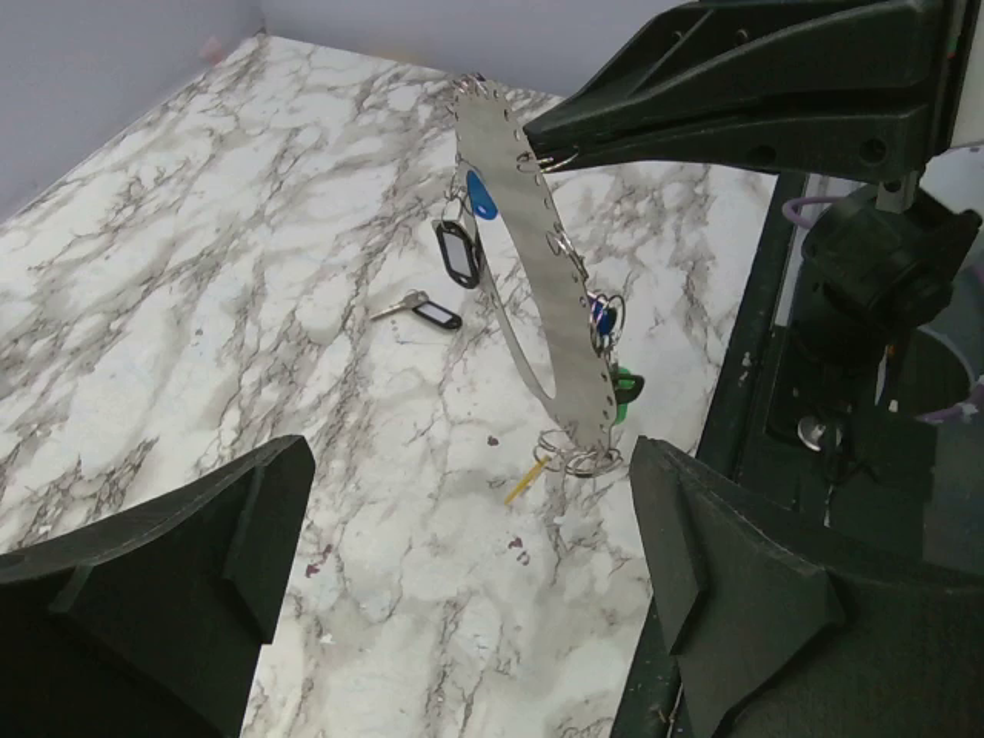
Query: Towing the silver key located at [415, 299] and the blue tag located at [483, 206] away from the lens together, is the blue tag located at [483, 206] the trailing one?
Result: Yes
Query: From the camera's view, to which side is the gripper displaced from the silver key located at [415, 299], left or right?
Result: Right
